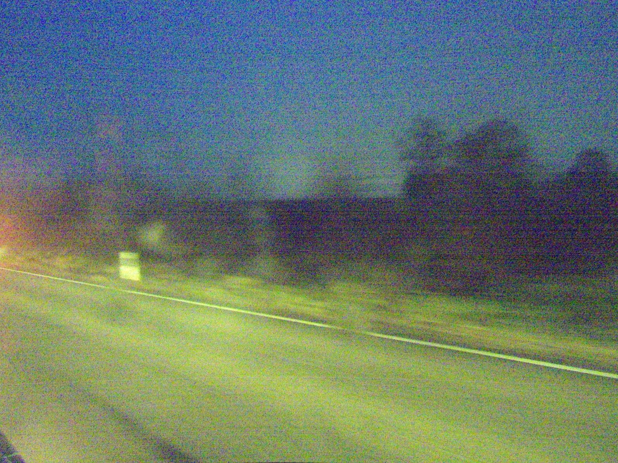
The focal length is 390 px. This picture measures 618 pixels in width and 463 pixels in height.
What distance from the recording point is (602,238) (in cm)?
764

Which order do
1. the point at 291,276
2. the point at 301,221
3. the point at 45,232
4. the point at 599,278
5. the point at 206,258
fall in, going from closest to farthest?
the point at 599,278 < the point at 291,276 < the point at 301,221 < the point at 206,258 < the point at 45,232

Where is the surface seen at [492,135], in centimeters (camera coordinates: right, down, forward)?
(400, -205, 868)

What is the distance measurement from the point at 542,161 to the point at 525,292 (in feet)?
8.32

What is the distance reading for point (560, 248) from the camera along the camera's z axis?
7.98 m

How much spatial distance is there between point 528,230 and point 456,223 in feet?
6.29

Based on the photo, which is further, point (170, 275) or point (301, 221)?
point (170, 275)

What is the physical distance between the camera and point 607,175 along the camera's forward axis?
742cm

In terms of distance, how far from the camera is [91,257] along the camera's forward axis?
21572 millimetres

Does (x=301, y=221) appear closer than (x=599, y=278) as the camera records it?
No

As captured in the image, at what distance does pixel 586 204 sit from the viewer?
761cm

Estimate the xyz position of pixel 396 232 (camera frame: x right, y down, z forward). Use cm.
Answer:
(223, 1, 1011)

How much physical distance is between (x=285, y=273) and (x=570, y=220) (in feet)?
23.6

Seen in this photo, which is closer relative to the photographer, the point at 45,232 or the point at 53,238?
the point at 53,238

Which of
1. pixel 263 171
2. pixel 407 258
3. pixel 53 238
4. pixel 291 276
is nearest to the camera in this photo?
pixel 407 258

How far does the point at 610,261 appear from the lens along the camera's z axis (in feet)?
24.5

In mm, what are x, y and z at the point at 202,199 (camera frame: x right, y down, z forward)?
(-4435, -1301, 15732)

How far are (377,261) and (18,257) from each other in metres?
29.7

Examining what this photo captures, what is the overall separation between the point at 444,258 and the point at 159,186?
14794 mm

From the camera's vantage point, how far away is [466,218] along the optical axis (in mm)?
8605

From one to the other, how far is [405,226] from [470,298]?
259cm

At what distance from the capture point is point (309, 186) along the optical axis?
1180 cm

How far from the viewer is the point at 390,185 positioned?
9904mm
